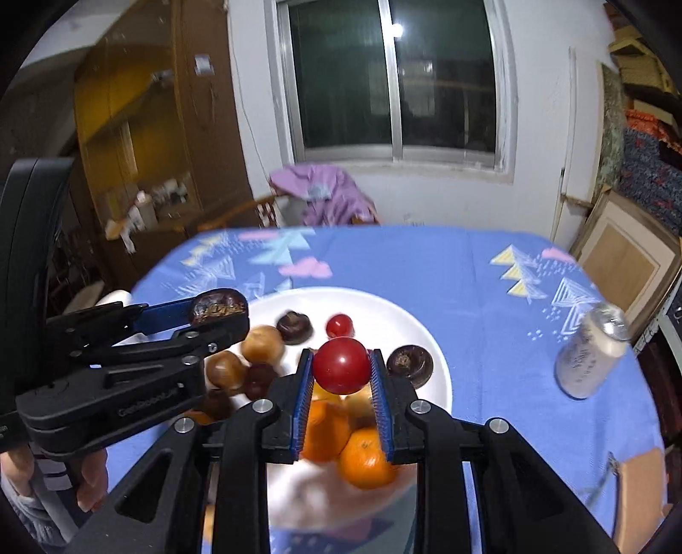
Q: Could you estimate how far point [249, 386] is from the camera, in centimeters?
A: 20.7 centimeters
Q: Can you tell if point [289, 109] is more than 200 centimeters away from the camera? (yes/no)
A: No
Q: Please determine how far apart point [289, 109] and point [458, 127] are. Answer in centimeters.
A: 88.3 centimeters
